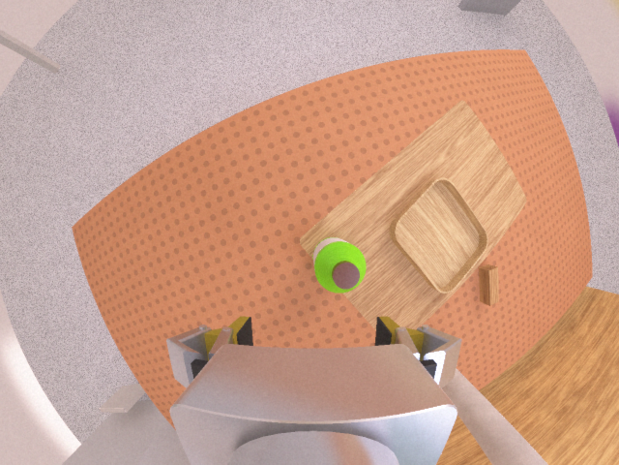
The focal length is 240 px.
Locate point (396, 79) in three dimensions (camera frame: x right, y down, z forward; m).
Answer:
(0.174, -0.305, 0.398)

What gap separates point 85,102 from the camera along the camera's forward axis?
1174mm

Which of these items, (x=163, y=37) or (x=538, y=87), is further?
(x=163, y=37)

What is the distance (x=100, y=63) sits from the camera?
45.57 inches

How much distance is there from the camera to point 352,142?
1.325 feet

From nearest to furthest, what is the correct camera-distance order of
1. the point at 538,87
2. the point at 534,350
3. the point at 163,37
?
1. the point at 538,87
2. the point at 534,350
3. the point at 163,37

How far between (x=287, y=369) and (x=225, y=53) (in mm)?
1699

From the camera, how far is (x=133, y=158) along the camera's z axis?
1.205 m

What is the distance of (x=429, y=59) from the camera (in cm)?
39.6

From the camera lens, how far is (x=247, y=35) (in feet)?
3.857

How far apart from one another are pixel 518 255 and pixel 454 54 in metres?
0.498

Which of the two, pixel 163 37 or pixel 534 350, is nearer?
pixel 534 350

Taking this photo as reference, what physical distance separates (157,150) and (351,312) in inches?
55.90

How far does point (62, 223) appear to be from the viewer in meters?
1.215

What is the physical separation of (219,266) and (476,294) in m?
0.520

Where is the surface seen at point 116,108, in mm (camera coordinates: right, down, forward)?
(-1383, -891, 1185)

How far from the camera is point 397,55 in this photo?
1189 millimetres
